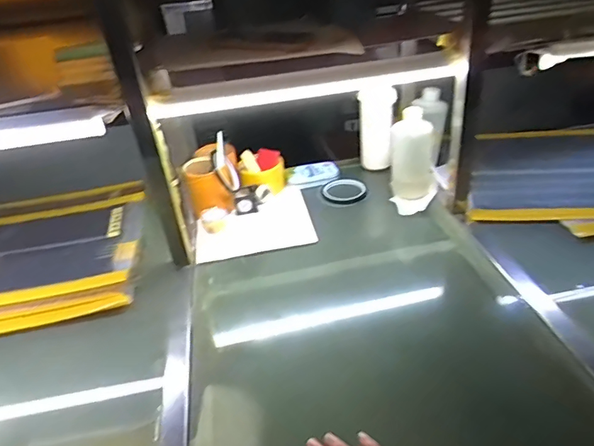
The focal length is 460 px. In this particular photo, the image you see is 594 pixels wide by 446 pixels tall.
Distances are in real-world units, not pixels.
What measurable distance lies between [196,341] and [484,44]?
2.106ft

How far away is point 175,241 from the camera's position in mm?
780

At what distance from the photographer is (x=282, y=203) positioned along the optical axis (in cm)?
97.1

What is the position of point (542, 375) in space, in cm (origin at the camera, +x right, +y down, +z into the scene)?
(32.4, 20.2, 61.0)

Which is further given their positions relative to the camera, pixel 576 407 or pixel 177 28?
pixel 177 28

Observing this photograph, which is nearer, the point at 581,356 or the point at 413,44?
the point at 581,356

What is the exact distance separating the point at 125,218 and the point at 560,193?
2.860 feet

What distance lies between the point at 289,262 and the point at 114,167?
800mm

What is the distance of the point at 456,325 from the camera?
685 mm

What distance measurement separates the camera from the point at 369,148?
1039 millimetres

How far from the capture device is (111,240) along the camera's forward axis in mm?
876

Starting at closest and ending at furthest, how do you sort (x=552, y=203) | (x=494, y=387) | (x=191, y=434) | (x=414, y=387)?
1. (x=191, y=434)
2. (x=494, y=387)
3. (x=414, y=387)
4. (x=552, y=203)

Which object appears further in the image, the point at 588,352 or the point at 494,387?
the point at 494,387

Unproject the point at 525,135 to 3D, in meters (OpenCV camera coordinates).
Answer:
(0.564, -0.217, 1.142)

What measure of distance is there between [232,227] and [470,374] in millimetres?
499

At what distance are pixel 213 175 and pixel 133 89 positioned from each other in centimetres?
26.4

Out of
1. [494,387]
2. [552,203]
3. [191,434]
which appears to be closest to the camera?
[191,434]

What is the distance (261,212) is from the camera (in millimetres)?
946

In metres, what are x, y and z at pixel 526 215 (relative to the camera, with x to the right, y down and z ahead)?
(0.420, -0.013, 0.844)

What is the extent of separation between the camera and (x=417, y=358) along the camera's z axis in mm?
725

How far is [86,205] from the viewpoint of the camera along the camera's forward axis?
100.0cm

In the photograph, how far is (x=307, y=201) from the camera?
37.90 inches

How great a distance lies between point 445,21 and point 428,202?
0.334 m
